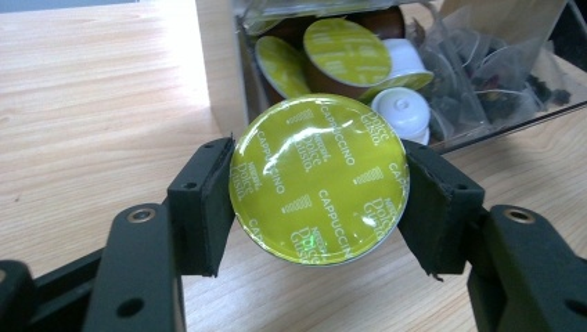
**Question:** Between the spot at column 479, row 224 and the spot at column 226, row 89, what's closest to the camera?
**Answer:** spot at column 479, row 224

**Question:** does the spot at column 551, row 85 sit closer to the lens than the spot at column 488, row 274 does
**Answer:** No.

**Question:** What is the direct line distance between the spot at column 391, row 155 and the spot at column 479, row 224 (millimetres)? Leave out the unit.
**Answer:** 29

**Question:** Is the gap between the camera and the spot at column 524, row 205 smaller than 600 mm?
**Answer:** Yes.

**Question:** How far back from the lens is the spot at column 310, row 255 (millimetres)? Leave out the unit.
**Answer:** 85

